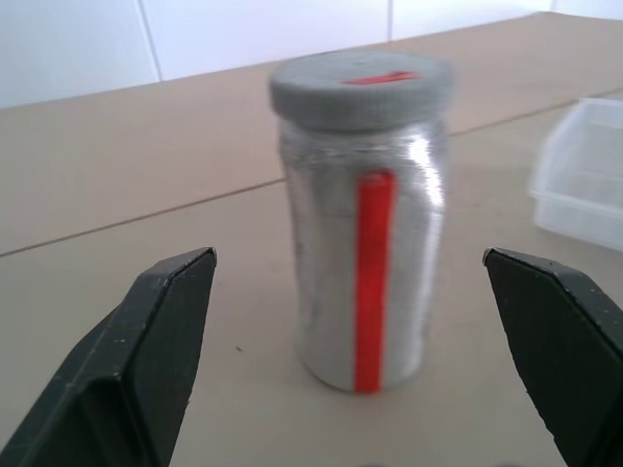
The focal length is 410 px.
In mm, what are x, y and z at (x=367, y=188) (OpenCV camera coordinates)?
(15, -12, 112)

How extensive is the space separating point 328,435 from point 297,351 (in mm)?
38

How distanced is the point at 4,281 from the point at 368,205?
225mm

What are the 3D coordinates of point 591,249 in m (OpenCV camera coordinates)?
(0.146, 0.008, 0.211)

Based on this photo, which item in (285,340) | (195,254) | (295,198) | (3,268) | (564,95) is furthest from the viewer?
(564,95)

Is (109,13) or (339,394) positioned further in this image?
(109,13)

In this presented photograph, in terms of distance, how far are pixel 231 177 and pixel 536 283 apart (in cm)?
26.1

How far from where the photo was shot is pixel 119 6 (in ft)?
1.77

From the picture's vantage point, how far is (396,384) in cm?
15.2

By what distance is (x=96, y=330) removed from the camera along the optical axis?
0.214ft

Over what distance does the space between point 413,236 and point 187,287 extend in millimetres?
72

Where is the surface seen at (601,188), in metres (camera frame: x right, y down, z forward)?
(0.187, -0.029, 0.260)

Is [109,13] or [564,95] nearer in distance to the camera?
[564,95]

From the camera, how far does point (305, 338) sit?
0.16 m

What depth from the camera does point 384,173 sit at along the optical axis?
0.11m

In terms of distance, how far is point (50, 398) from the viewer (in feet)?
0.18

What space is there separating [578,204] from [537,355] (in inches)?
6.43

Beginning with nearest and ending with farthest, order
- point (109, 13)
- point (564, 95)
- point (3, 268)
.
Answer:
point (3, 268)
point (564, 95)
point (109, 13)

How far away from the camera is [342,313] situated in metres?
0.14

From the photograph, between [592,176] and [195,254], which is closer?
[195,254]

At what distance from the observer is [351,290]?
0.432 ft

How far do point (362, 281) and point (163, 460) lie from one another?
7.7cm

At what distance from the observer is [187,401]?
8.0 cm
